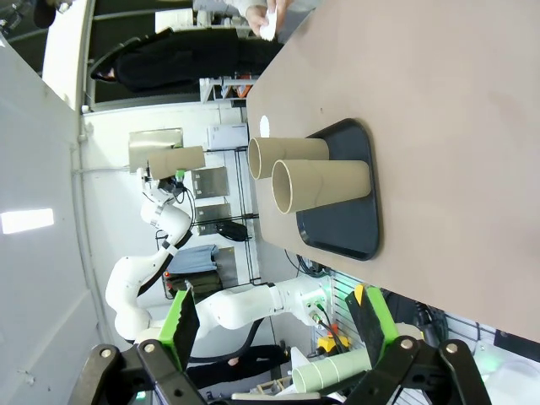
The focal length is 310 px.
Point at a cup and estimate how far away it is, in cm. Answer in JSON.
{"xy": [265, 151], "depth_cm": 57.0}
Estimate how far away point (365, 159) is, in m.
0.515
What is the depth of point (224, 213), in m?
4.373
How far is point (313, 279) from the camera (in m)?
1.038
